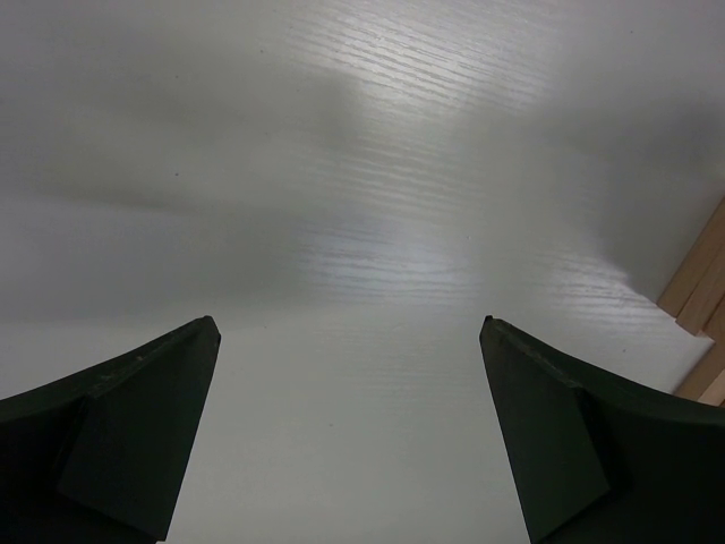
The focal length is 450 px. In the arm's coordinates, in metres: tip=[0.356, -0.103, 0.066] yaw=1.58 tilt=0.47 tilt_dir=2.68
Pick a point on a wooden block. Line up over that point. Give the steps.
Wooden block: at (683, 283)
Going straight down, the gripper lands at: (321, 255)
Offset right in the picture ≈ 0.204 m
Offset up in the picture ≈ -0.036 m
Picture right, in the arm's axes = (cos(yaw), sin(yaw)) = (cos(1.58), sin(1.58)) = (-0.009, 1.000)
Picture up, in the arm's axes = (-sin(yaw), cos(yaw)) = (-1.000, -0.009)
Move = offset right × picture right + offset up × picture up = 0.204 × (-0.009, 1.000) + (-0.036) × (-1.000, -0.009) = (0.034, 0.204) m
New position = tip + move = (0.356, -0.103) + (0.034, 0.204) = (0.390, 0.101) m
Distance to move = √(0.034² + 0.204²) = 0.207 m
Lined up before the move (within 0.02 m)? 0.207 ≥ 0.02, so no
